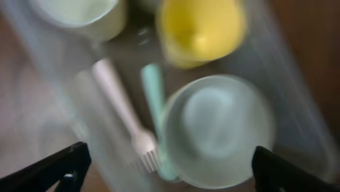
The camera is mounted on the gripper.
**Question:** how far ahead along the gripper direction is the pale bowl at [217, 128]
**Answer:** 9.9 centimetres

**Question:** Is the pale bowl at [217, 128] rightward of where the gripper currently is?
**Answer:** Yes

